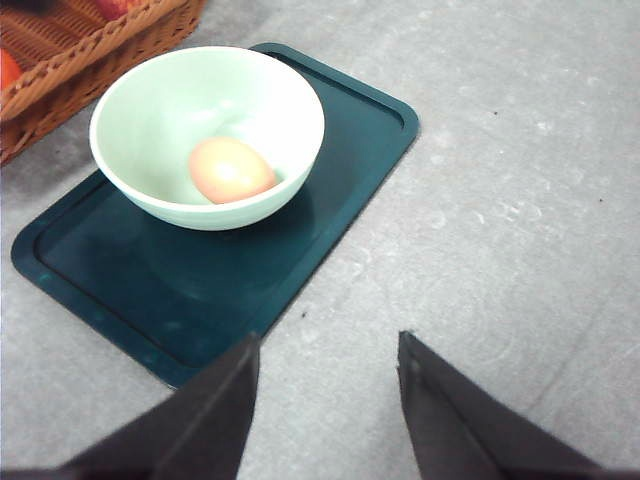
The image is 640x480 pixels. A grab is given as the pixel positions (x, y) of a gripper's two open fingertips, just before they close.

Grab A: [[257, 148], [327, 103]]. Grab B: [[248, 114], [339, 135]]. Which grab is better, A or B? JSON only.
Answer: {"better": "A", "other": "slips"}

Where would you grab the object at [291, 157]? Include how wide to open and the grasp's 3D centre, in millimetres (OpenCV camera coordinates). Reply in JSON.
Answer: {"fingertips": [[88, 175], [209, 157]], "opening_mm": 72, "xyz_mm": [-111, -45, 282]}

